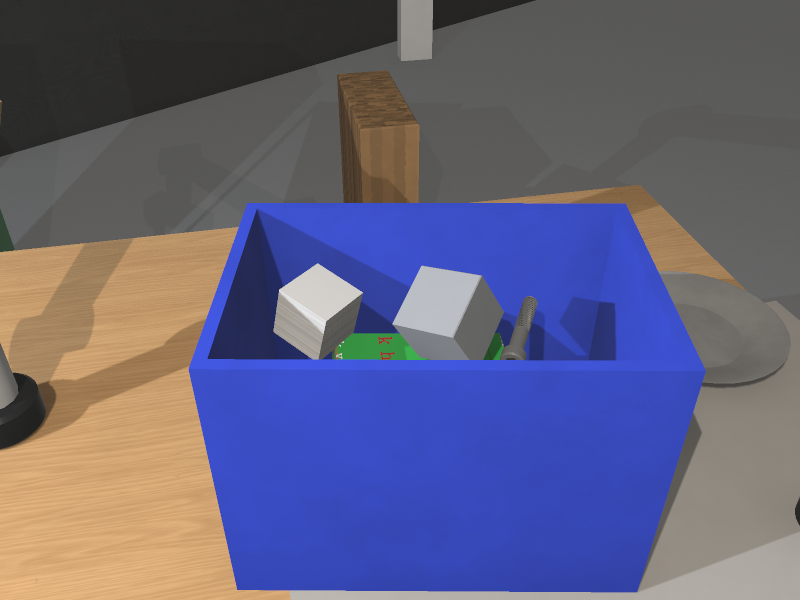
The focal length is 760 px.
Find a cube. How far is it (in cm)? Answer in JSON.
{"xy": [449, 315], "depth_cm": 50.9}
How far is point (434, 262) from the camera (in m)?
0.623
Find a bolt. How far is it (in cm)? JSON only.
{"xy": [520, 331], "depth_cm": 57.2}
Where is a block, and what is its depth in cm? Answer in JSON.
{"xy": [317, 312], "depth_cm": 52.4}
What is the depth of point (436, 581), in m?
0.561
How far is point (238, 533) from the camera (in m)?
0.530
